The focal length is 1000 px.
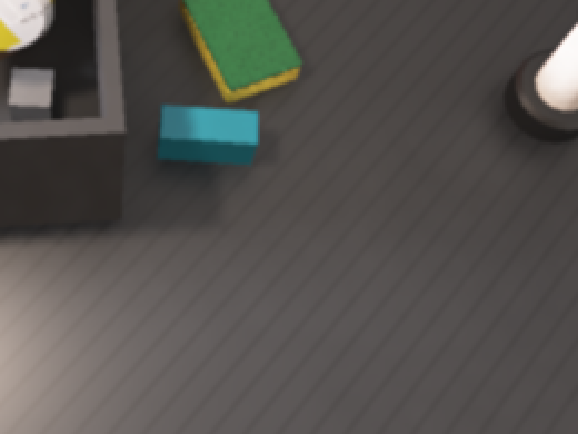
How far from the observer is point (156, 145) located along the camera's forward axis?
0.834m

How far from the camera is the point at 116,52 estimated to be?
66.9 cm

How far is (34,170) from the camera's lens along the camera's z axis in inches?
27.11

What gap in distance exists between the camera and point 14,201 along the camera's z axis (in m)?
0.739

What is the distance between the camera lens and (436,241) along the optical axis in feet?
2.778

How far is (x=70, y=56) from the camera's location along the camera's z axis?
2.777 ft
